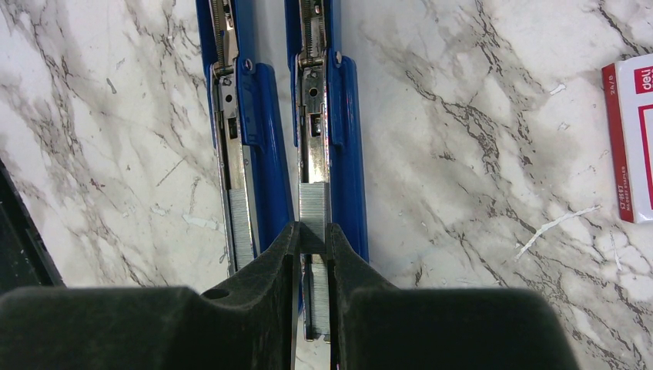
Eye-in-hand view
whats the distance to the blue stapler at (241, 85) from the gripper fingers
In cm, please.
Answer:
8.2 centimetres
